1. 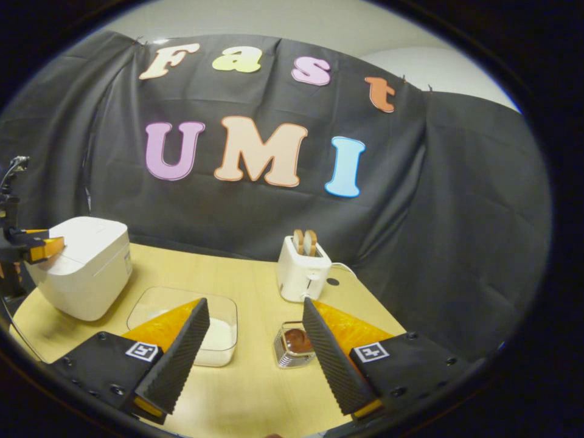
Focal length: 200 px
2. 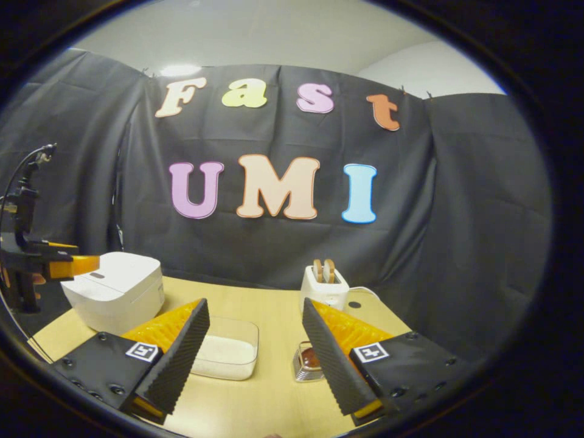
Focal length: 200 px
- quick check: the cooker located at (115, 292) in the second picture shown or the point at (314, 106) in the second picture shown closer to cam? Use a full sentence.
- Of the two, the cooker located at (115, 292) in the second picture shown and the point at (314, 106) in the second picture shown, the one nearest the camera is the cooker located at (115, 292) in the second picture shown.
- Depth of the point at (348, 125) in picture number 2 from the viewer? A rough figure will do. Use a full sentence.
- From the lens, the point at (348, 125) in picture number 2 is about 87 cm away.
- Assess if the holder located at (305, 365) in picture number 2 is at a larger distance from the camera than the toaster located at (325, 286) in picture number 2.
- No
